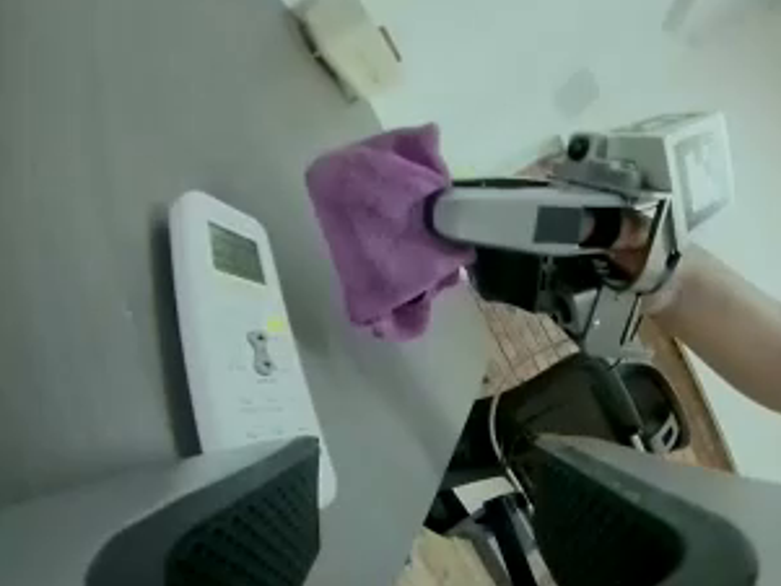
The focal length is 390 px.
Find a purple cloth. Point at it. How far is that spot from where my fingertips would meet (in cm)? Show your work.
Where the fingertips would meet: at (447, 432), depth ≈ 11.0 cm
Purple cloth: at (369, 193), depth ≈ 18.2 cm
Ahead = object depth − fingertip depth = 18.2 − 11.0 = 7.2 cm
Right of the fingertips ≈ -3.2 cm
Down from the fingertips ≈ -8.2 cm
Distance = √(ahead² + right² + down²) = √(7.2² + (-3.2)² + (-8.2)²) = 11.4 cm
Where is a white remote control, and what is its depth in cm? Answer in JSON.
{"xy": [247, 385], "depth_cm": 12.2}
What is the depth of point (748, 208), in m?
1.639
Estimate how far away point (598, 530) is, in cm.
6.2
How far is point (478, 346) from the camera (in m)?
0.677
